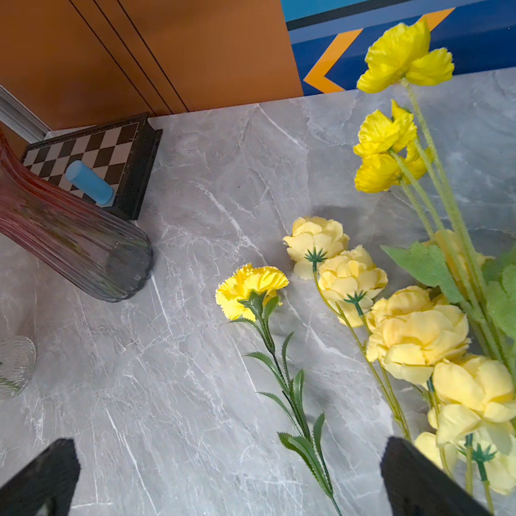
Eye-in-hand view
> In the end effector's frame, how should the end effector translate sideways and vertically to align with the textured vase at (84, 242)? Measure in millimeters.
Shift 159 mm left and 34 mm down.
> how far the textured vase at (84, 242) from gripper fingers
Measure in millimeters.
Around 303 mm, I'd say.
